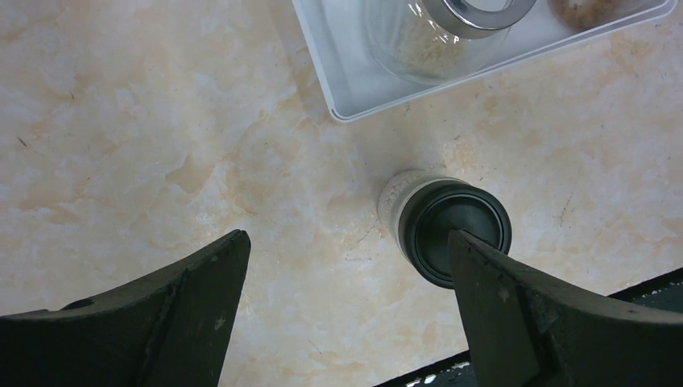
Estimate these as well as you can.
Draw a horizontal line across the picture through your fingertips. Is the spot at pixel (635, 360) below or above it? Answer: Below.
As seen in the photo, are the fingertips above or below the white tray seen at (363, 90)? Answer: Below.
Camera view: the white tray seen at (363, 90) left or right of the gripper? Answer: Right.
